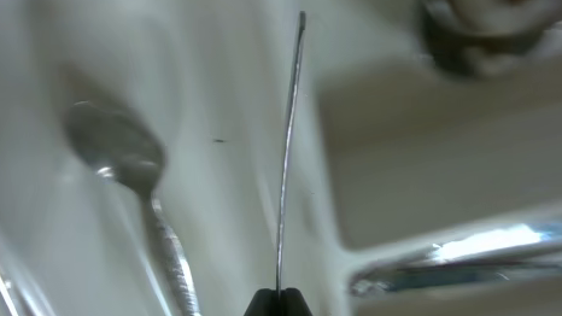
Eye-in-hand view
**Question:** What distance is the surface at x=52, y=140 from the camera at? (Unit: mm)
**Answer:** 137

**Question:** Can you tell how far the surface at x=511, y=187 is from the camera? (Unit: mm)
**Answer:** 159

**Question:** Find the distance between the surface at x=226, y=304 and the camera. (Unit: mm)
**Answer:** 170

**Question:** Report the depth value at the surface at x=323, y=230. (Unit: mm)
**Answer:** 157

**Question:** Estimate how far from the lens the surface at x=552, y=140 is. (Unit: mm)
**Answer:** 153

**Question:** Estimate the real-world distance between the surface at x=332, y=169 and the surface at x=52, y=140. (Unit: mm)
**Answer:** 101

